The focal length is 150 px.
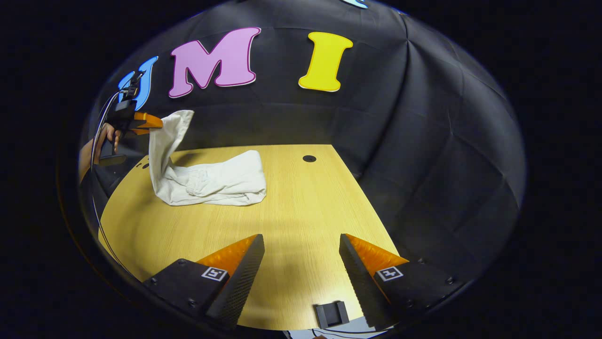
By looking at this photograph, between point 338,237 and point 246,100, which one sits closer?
point 338,237

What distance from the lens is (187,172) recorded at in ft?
1.47

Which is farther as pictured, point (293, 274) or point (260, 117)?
point (260, 117)

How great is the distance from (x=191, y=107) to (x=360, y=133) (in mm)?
780

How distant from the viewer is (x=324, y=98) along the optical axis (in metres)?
0.54

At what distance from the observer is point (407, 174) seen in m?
0.61

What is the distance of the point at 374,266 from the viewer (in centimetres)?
7.8

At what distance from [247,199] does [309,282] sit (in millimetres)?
298

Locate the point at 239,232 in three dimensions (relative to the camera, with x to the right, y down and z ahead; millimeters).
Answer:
(-152, 164, 317)

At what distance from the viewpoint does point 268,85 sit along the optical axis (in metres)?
0.47

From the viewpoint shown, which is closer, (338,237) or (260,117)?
(338,237)

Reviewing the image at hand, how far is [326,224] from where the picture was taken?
358 mm

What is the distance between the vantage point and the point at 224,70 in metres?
0.37

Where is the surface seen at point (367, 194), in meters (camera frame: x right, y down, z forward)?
(0.397, 0.147, 0.842)

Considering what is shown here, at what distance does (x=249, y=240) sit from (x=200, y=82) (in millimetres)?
619

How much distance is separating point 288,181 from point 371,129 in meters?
0.50

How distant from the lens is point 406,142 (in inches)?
22.47
